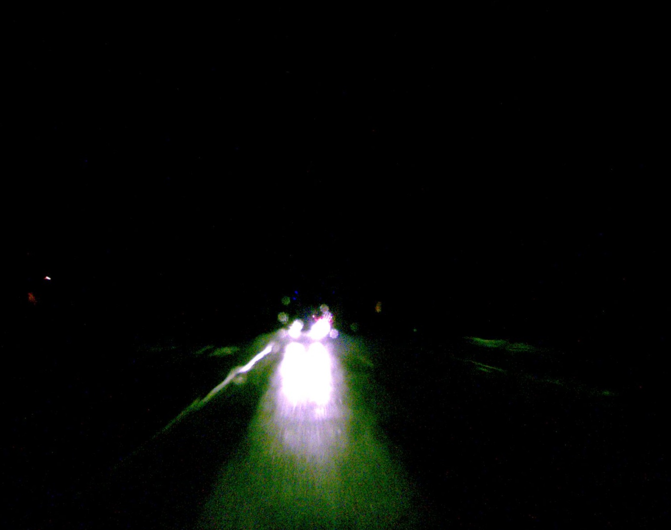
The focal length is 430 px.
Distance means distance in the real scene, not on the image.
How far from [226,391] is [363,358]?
752 cm

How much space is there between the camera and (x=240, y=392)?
923 centimetres

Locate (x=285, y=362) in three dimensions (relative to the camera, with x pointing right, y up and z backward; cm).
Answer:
(-178, -350, -1534)

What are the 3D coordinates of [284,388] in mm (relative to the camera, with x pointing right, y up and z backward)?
(-1163, -2823, -9707)

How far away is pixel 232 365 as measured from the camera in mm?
13311

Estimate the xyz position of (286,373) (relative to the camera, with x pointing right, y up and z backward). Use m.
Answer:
(-1.45, -3.17, -12.48)

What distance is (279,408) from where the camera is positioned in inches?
293

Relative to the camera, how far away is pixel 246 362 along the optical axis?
14.3 metres

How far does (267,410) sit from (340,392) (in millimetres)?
2157

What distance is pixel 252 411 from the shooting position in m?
7.39

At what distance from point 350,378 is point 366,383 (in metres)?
0.83

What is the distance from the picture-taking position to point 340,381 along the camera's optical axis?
10.6 m

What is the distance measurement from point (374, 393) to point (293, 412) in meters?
2.26

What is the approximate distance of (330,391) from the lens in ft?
30.2

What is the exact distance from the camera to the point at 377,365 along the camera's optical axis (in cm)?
1376

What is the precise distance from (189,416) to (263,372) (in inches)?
246

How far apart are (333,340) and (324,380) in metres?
15.4

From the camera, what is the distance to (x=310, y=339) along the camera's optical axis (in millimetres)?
27566
